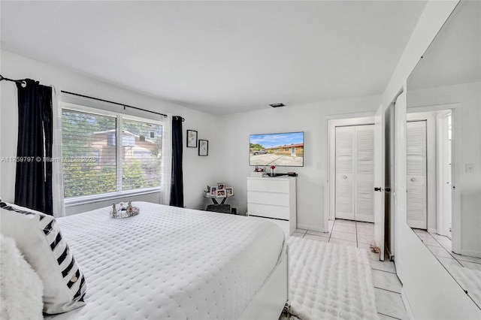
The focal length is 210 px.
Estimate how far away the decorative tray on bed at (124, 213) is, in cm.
207.2
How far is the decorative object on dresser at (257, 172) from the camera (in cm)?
419.9
